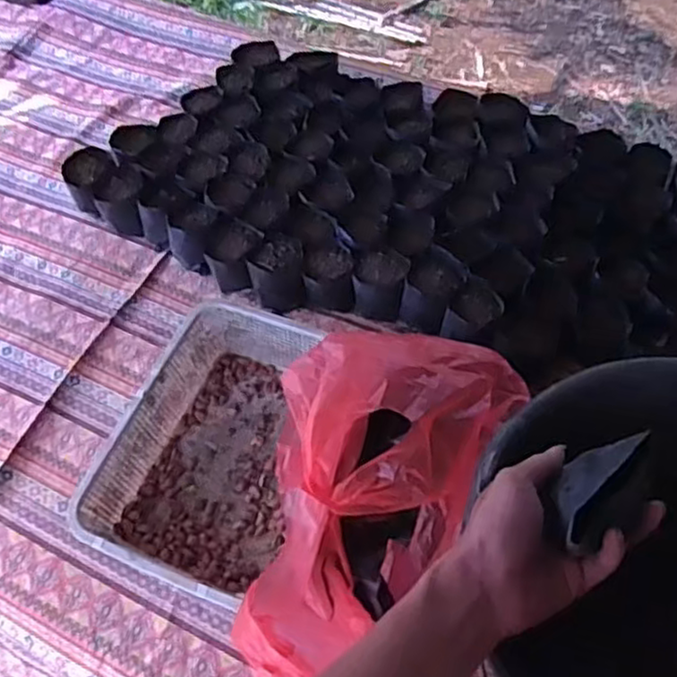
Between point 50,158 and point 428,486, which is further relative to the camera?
point 50,158

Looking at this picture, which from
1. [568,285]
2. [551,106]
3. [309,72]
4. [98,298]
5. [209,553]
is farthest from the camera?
[551,106]

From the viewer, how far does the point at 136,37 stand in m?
1.187

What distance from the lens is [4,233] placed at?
0.962 m

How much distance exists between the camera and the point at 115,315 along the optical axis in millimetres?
868

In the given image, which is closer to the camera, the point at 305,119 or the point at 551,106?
the point at 305,119

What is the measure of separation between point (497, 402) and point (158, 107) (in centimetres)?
74.5

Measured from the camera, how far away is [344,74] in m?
1.013

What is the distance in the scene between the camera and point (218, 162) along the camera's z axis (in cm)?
91.4

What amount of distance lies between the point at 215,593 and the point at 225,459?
0.560 feet

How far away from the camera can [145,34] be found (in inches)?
46.76

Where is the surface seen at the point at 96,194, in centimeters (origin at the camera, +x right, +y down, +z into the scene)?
(-31.5, -18.7, 90.3)

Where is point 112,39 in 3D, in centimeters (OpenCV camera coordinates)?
(-38.6, -50.9, 118.3)

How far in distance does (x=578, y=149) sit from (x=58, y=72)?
0.841m

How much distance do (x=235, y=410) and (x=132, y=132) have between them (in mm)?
446

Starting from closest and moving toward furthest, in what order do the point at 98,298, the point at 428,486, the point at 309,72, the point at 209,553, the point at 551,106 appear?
the point at 428,486 → the point at 209,553 → the point at 98,298 → the point at 309,72 → the point at 551,106

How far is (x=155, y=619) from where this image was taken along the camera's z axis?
674 millimetres

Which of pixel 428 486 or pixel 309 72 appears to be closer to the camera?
pixel 428 486

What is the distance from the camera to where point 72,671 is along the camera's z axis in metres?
0.664

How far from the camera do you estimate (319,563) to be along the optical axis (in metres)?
0.623

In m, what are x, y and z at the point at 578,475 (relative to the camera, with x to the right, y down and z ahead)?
(0.158, 0.090, 0.456)

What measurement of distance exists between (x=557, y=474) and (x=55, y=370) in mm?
606

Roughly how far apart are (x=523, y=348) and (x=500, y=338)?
2.6cm
